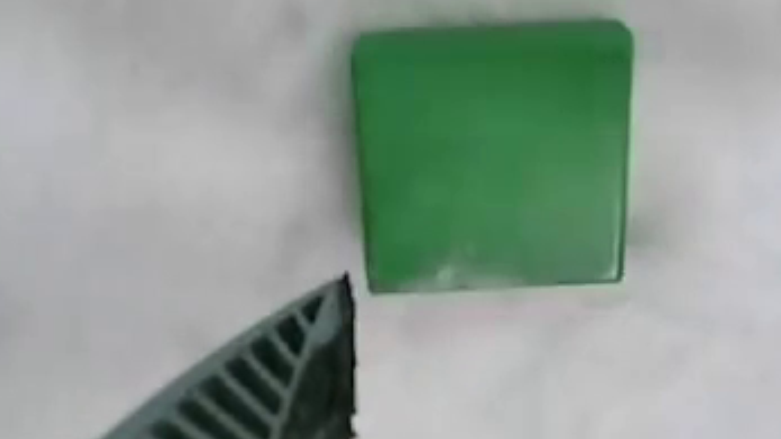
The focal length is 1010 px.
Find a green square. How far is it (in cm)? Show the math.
Location: (491, 124)
Opposite edges: (361, 162), (627, 150)
Apparent span = √((627 − 361)² + (162 − 150)²) = 266 px
Actual span ≈ 3.4 cm
Distance = focal length × actual span / apparent span = 1010 × 3.4 / 266 = 12.9 cm
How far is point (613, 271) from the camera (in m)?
0.137
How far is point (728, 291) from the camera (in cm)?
15.1
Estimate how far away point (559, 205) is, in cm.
13.3
